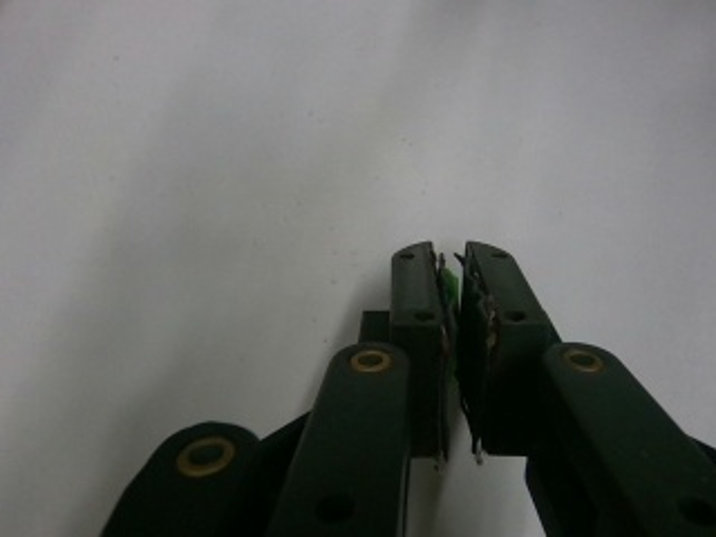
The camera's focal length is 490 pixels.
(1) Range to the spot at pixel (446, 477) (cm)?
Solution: Estimated at 9.6 cm.
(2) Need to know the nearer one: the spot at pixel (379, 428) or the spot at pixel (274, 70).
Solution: The spot at pixel (379, 428) is nearer.
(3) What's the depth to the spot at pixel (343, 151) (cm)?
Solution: Roughly 12.5 cm.
